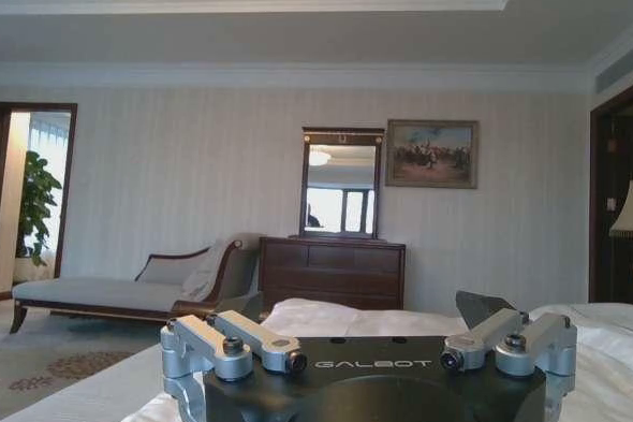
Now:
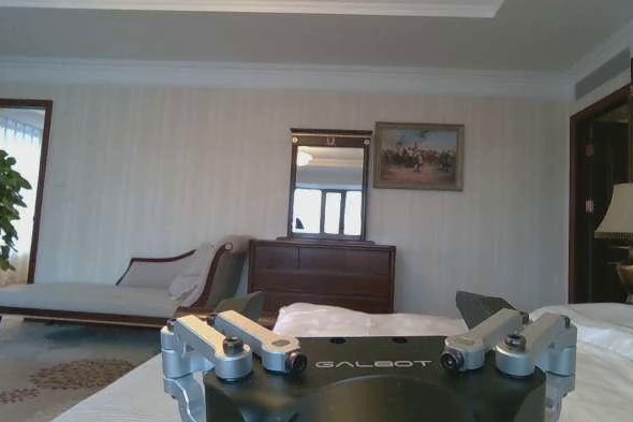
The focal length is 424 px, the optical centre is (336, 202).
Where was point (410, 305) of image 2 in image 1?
[420, 304]
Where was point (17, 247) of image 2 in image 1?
[48, 244]
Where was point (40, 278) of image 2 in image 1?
[65, 273]
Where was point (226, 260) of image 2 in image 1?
[237, 257]
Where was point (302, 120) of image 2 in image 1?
[314, 119]
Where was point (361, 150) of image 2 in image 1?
[373, 149]
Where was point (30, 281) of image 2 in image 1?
[56, 276]
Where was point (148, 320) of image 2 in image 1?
[161, 315]
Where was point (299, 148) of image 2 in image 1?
[311, 147]
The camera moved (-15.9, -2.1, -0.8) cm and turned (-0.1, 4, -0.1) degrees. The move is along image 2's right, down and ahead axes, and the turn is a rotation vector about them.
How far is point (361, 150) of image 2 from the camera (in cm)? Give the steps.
In image 1: (373, 149)
Lens distortion: small
Without the rotation = (373, 149) rotated by (0.1, -4, 0.1) degrees = (343, 148)
Disparity in x = 343 - 361 = -18 px
Pixels from centre = 343 - 336 = 7 px
Depth = (focal length · move right - pixels from centre · move ahead) / disparity = (424 · (-15.9) - 7 · (-0.8)) / (-18) = (-6741.6 - (-5.6)) / (-18) = -6736 / (-18) = 374.2 cm
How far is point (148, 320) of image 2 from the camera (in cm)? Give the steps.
In image 1: (161, 315)
Lens distortion: small
Without the rotation = (161, 315) rotated by (0.1, -4, 0.1) degrees = (125, 317)
Disparity in x = 125 - 148 = -23 px
Pixels from centre = 125 - 336 = -211 px
Depth = (focal length · move right - pixels from centre · move ahead) / disparity = (424 · (-15.9) - (-211) · (-0.8)) / (-23) = (-6741.6 - 168.8) / (-23) = -6910.4 / (-23) = 300.5 cm
